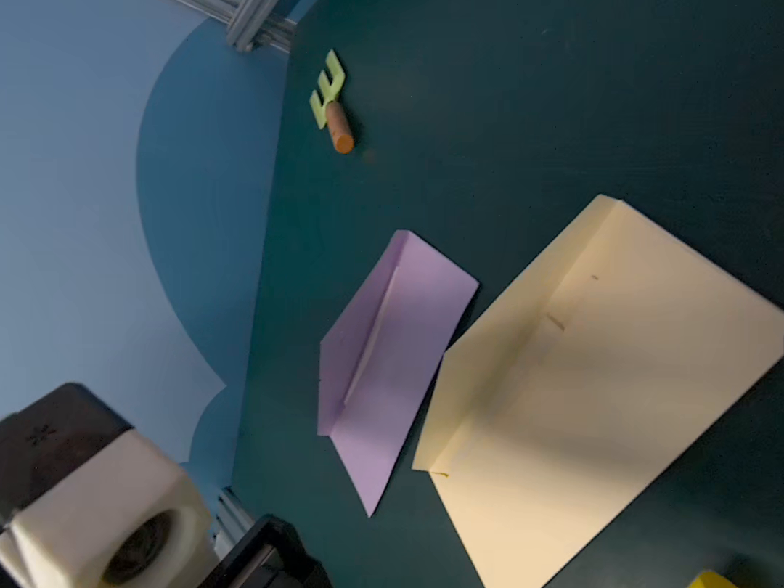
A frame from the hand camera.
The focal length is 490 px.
Question: Moving at the same steady speed straight from the camera, which could the gripper reach first, the cream envelope @ (623, 340) or the purple envelope @ (386, 340)?
Answer: the cream envelope

Question: If I put my fingers on the left side of the cream envelope @ (623, 340), from the camera's view, are they between the cream envelope @ (623, 340) and the purple envelope @ (386, 340)?
Answer: yes

Question: Using a heat-style depth colormap where near is light and far is dark, would the purple envelope @ (386, 340) or the cream envelope @ (623, 340) be the lighter patch? Answer the purple envelope @ (386, 340) or the cream envelope @ (623, 340).
Answer: the cream envelope

Question: If this photo were flipped horizontally, left to right, would the purple envelope @ (386, 340) be on the left or right side of the cream envelope @ (623, 340)?
Answer: right

